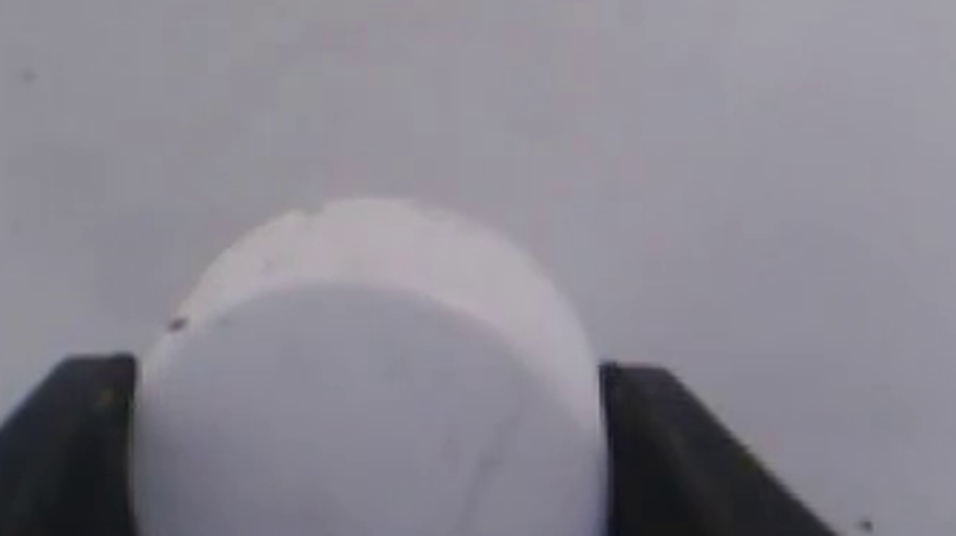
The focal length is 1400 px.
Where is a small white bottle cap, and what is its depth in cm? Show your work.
Position in the image: (369, 494)
Edges: (132, 457), (606, 457)
Span in the image = 606 − 132 = 474 px
True span ≈ 3.6 cm
Distance = focal length × true span ÷ span in the image = 1400 × 3.6 ÷ 474 = 10.6 cm
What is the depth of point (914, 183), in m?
0.13
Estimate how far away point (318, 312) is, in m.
0.10
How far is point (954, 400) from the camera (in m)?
0.13
